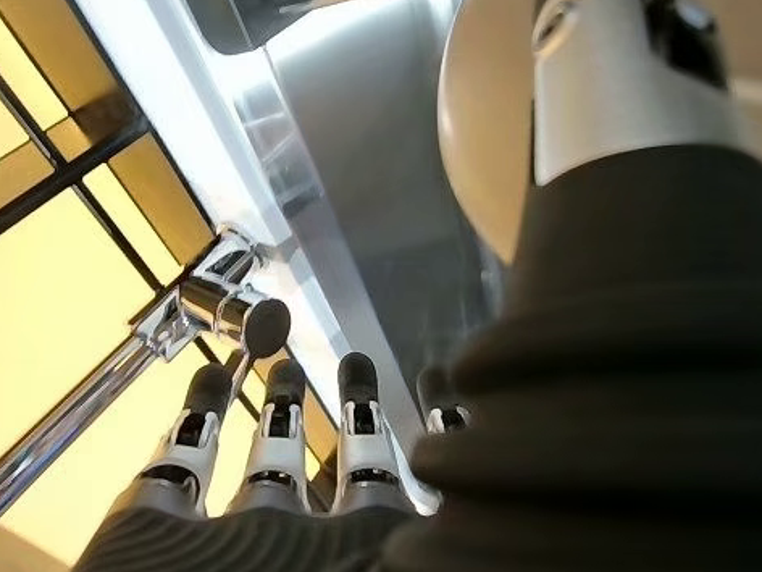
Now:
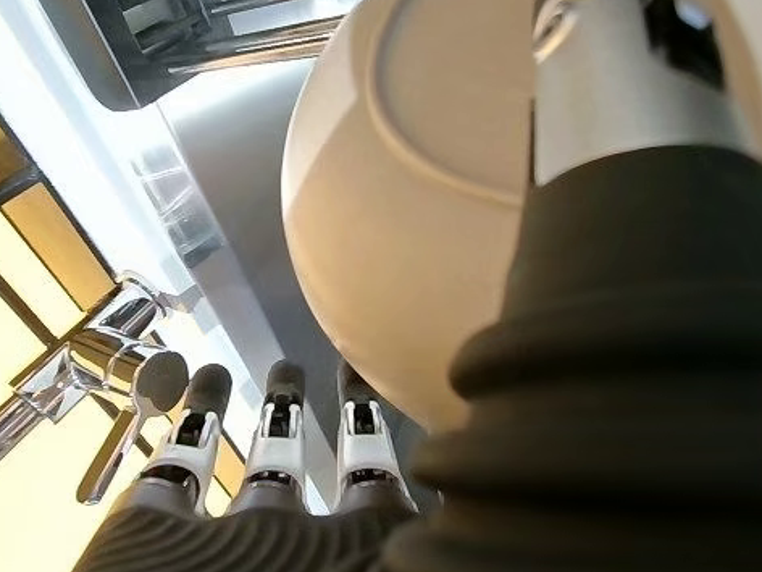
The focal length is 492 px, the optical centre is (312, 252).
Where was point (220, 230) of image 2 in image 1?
[318, 179]
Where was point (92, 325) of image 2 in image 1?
[197, 273]
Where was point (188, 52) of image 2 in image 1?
out of view
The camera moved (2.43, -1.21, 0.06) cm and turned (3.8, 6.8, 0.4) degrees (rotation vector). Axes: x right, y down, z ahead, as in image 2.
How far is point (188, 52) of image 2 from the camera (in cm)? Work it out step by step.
Same point in image 1: out of view, so can't triangulate
Depth: about 25.9 cm
